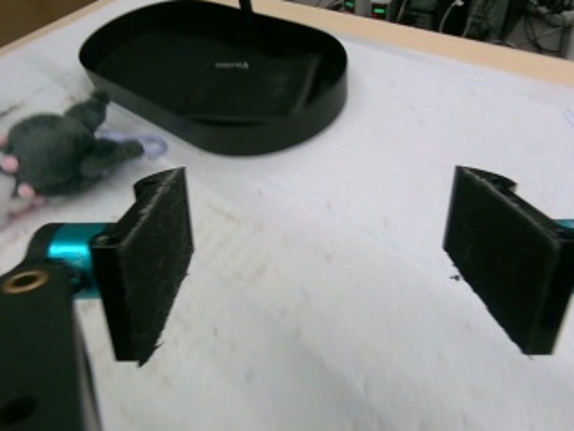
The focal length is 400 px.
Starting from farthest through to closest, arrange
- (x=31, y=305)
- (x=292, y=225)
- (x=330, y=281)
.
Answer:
(x=292, y=225) > (x=330, y=281) > (x=31, y=305)

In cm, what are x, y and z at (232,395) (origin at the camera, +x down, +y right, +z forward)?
(8.7, -2.6, 19.0)

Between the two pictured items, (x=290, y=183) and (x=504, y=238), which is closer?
(x=504, y=238)

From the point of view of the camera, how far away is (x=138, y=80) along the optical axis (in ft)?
1.303

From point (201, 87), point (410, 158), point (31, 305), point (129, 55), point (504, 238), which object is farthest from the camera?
point (129, 55)

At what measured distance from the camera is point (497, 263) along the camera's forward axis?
89 millimetres

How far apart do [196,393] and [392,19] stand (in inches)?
64.84

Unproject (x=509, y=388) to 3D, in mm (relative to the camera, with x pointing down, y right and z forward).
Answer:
(77, 99, 174)

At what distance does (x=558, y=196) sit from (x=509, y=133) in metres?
0.062

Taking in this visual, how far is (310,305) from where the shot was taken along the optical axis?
0.214 m

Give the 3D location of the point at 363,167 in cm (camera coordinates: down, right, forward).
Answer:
(-3.4, 5.3, 27.5)

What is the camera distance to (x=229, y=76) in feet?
1.156

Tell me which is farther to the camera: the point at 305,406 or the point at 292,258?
the point at 292,258

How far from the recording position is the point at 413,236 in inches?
9.16

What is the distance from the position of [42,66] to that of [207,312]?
16.04 inches

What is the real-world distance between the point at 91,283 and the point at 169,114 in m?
0.252

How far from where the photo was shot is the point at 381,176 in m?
0.267

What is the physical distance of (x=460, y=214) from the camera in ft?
0.340

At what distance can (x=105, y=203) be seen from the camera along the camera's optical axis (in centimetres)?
29.1

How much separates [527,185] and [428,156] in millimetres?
64

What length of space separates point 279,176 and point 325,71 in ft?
0.380

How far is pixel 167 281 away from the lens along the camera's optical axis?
0.314 feet

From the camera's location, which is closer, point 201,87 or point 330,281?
point 330,281
